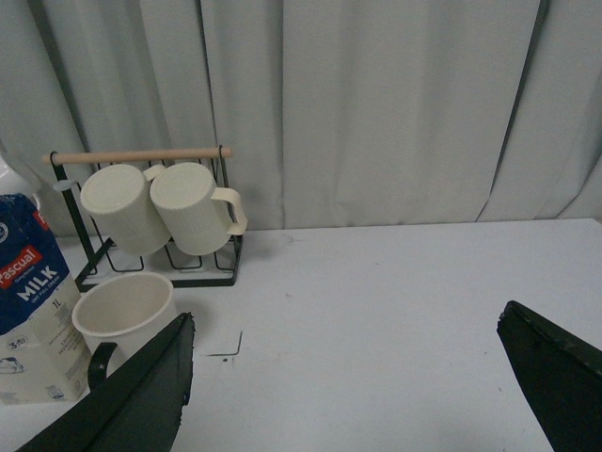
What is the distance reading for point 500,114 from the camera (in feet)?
1.71

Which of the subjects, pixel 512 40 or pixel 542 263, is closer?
pixel 512 40

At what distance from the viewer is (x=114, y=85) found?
48.5 centimetres

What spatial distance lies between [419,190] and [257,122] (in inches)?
11.00

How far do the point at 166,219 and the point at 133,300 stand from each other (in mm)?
98

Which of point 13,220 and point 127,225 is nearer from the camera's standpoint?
point 13,220

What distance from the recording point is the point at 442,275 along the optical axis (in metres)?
0.54

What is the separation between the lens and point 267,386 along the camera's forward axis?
38.4 centimetres

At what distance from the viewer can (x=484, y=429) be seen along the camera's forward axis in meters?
0.34

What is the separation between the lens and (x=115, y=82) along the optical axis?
1.587ft

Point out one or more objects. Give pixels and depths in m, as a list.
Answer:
- milk (33, 301): 0.318 m
- cup (127, 315): 0.420 m

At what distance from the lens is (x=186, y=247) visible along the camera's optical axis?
477 millimetres

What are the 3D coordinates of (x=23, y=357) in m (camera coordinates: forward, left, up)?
(0.334, 0.250, -0.114)

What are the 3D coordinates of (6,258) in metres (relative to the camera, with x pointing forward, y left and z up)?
(0.292, 0.232, -0.022)

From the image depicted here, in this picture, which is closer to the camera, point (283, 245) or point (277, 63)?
point (277, 63)

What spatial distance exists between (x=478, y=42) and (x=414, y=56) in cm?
8.0

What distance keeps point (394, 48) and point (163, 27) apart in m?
0.28

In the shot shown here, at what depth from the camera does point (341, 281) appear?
1.739ft
